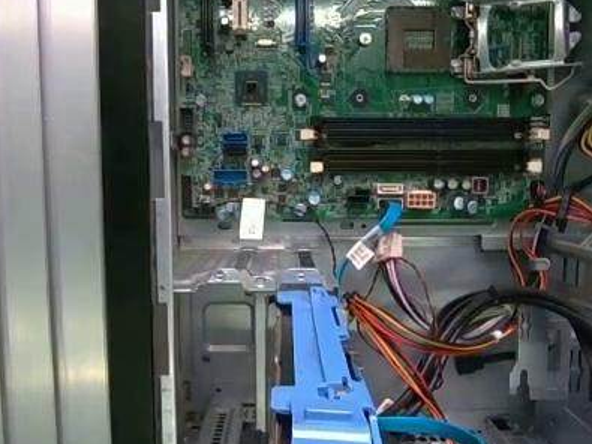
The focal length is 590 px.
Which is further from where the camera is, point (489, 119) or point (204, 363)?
point (204, 363)

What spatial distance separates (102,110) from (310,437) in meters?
0.16

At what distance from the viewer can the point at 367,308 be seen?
1.202 ft

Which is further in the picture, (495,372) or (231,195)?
(495,372)

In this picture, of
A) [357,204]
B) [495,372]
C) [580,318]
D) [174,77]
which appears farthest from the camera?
[495,372]

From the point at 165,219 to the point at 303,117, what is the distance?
17.0cm

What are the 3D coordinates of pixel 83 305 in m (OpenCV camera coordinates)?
(-0.153, 0.060, 0.421)

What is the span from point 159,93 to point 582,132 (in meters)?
0.28

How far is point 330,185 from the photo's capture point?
395mm

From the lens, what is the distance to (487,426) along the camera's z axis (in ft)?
1.36

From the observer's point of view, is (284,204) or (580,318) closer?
(580,318)

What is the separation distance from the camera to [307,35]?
38.1 cm

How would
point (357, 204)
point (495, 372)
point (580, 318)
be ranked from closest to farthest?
1. point (580, 318)
2. point (357, 204)
3. point (495, 372)

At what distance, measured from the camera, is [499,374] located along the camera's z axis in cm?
42.4

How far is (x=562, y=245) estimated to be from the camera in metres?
0.36

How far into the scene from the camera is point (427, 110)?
1.290 ft

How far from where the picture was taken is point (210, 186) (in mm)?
384

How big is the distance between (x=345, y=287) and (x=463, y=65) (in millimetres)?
167

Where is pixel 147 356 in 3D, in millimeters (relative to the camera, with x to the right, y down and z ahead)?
(-62, 56, 245)

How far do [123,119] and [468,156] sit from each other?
238mm

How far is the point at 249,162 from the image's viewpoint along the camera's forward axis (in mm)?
391

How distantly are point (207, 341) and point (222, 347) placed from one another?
11 mm

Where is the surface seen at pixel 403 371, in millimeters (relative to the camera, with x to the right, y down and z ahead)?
(63, 88, 348)
